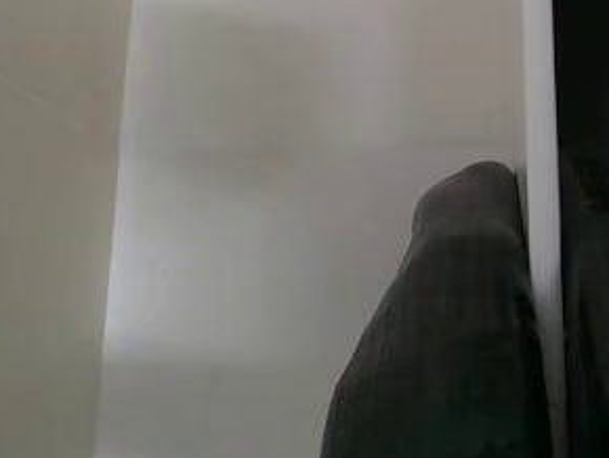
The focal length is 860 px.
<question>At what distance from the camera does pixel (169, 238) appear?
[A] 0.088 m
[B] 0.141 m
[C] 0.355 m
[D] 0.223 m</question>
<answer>B</answer>
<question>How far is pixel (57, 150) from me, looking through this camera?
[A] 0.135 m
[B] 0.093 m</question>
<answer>A</answer>
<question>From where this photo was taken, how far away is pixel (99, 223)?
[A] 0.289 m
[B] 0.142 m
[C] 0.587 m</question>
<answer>B</answer>
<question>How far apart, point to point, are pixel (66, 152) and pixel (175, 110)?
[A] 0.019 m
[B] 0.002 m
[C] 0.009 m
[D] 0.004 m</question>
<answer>A</answer>
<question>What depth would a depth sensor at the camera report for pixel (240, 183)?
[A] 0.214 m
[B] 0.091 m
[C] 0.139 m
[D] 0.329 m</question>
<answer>C</answer>
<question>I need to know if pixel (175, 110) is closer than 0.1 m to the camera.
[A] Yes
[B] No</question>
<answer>B</answer>
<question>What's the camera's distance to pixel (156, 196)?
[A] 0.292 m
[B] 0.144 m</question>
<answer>B</answer>
